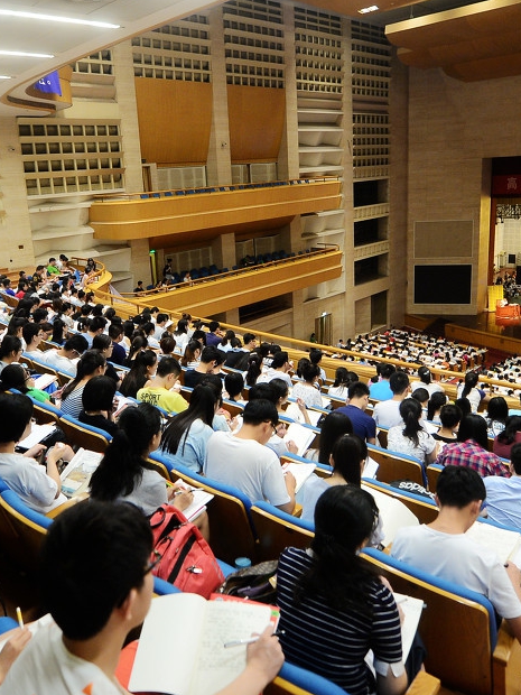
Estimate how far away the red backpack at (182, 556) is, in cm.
206.2
